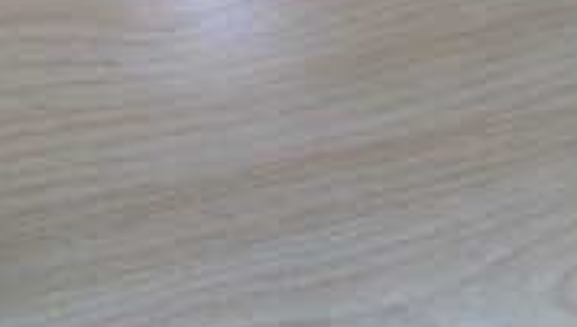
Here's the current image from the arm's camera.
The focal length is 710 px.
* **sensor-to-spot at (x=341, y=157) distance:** 16 cm
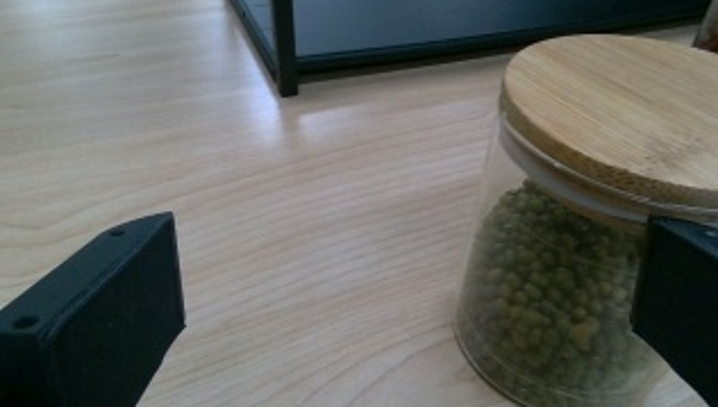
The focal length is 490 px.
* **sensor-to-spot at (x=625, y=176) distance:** 9 cm
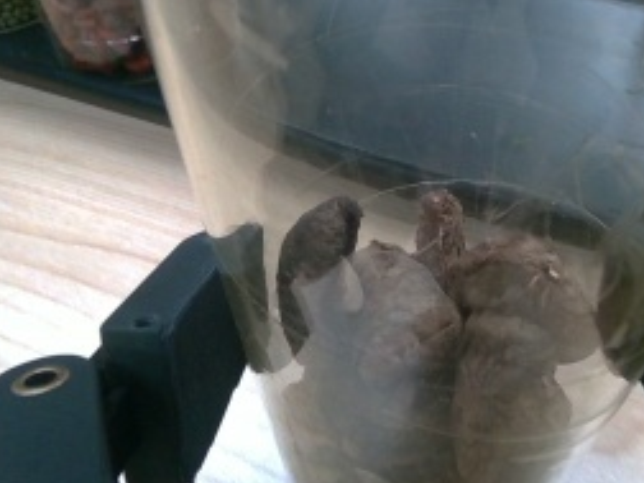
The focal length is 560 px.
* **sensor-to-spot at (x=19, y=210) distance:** 20 cm
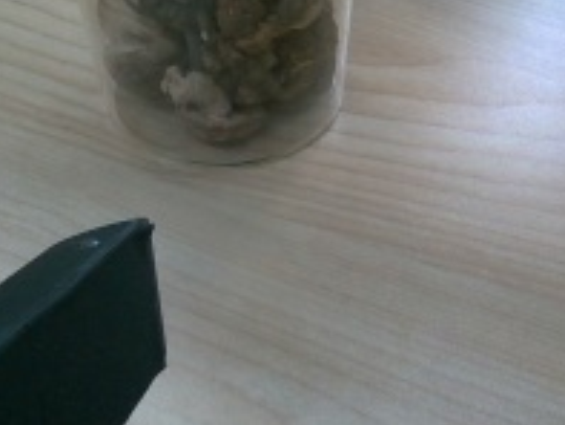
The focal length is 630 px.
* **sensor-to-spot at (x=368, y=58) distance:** 19 cm
